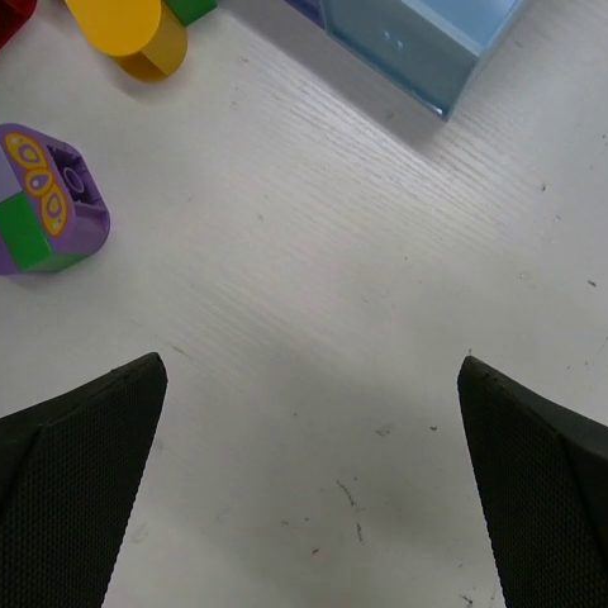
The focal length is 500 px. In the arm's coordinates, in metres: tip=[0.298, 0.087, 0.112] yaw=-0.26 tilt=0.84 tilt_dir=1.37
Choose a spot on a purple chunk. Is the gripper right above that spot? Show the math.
Purple chunk: at (34, 198)
Going straight down, the gripper lands at: (333, 333)
Error right in the image ~ -0.136 m
Error up in the image ~ 0.064 m
Image right, in the arm's axes = (cos(yaw), sin(yaw)) = (cos(-0.26), sin(-0.26)) = (0.966, -0.257)
Image up, in the arm's axes = (-sin(yaw), cos(yaw)) = (0.257, 0.966)
Move = error right * image right + error up * image up = -0.136 * (0.966, -0.257) + 0.064 * (0.257, 0.966) = (-0.115, 0.097) m
Target = tip + move = (0.298, 0.087) + (-0.115, 0.097) = (0.183, 0.184) m
Distance to move = sqrt((-0.115)**2 + 0.097**2) = 0.150 m
Lined up (within 0.02 m)? 0.150 >= 0.02, so no
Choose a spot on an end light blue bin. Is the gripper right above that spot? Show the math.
End light blue bin: at (419, 32)
Going straight down, the gripper lands at: (333, 333)
Error right in the image ~ 0.035 m
Error up in the image ~ 0.116 m
Image right, in the arm's axes = (cos(yaw), sin(yaw)) = (cos(-0.26), sin(-0.26)) = (0.966, -0.257)
Image up, in the arm's axes = (-sin(yaw), cos(yaw)) = (0.257, 0.966)
Move = error right * image right + error up * image up = 0.035 * (0.966, -0.257) + 0.116 * (0.257, 0.966) = (0.064, 0.103) m
Target = tip + move = (0.298, 0.087) + (0.064, 0.103) = (0.362, 0.190) m
Distance to move = sqrt(0.064**2 + 0.103**2) = 0.121 m
Lined up (within 0.02 m)? 0.121 >= 0.02, so no
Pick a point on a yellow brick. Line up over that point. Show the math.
Yellow brick: at (128, 32)
Going straight down, the gripper lands at: (333, 333)
Error right in the image ~ -0.089 m
Error up in the image ~ 0.136 m
Image right, in the arm's axes = (cos(yaw), sin(yaw)) = (cos(-0.26), sin(-0.26)) = (0.966, -0.257)
Image up, in the arm's axes = (-sin(yaw), cos(yaw)) = (0.257, 0.966)
Move = error right * image right + error up * image up = -0.089 * (0.966, -0.257) + 0.136 * (0.257, 0.966) = (-0.051, 0.154) m
Target = tip + move = (0.298, 0.087) + (-0.051, 0.154) = (0.247, 0.241) m
Distance to move = sqrt((-0.051)**2 + 0.154**2) = 0.162 m
Already lined up (within 0.02 m)? 0.162 >= 0.02, so no
